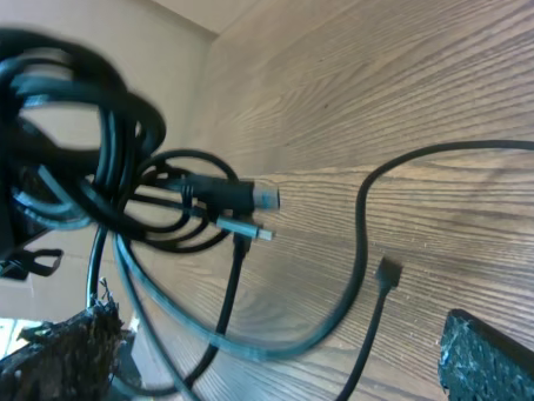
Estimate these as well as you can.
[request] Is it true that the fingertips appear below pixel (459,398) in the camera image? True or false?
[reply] False.
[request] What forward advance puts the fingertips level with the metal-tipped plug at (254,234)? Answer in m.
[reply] 0.076m more.
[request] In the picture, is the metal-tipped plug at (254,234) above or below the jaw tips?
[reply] The metal-tipped plug at (254,234) appears above the jaw tips in the picture.
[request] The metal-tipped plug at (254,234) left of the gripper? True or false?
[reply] true
